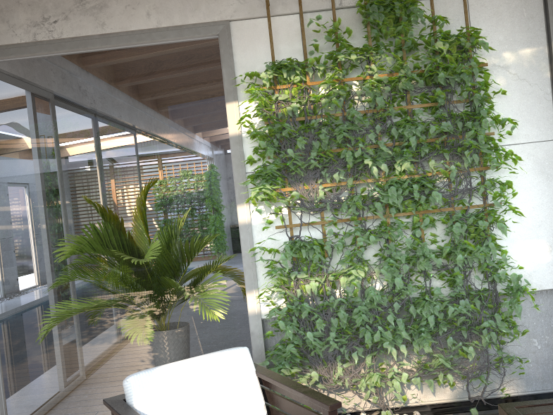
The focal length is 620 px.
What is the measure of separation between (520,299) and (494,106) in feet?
4.11

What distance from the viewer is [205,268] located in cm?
403

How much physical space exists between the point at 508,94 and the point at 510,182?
55 centimetres

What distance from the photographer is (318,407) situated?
111 inches

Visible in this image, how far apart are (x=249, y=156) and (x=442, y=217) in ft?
4.06

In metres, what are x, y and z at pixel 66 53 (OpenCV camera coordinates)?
(-1.35, -0.99, 4.04)

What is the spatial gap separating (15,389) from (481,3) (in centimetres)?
388

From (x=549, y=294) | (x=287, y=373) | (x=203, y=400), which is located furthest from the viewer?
(x=549, y=294)

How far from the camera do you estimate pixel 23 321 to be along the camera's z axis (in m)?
4.08

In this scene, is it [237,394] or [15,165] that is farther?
[15,165]

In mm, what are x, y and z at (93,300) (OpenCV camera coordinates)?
(-1184, 602, 4065)

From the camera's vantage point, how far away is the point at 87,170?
4.05 m

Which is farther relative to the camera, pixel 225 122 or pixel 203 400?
pixel 225 122

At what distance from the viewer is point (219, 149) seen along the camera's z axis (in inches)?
158

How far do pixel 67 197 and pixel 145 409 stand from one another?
5.66 ft

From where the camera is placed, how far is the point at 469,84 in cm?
393

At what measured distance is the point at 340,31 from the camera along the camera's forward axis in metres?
3.95

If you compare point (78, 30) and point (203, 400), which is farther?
point (78, 30)

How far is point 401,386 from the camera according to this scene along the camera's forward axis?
4051mm

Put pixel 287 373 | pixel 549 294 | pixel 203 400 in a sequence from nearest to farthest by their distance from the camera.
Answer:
pixel 203 400 < pixel 287 373 < pixel 549 294

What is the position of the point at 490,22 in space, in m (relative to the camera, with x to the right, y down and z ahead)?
(1.35, -1.17, 3.92)

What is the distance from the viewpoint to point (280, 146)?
393cm

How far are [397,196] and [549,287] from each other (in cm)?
117
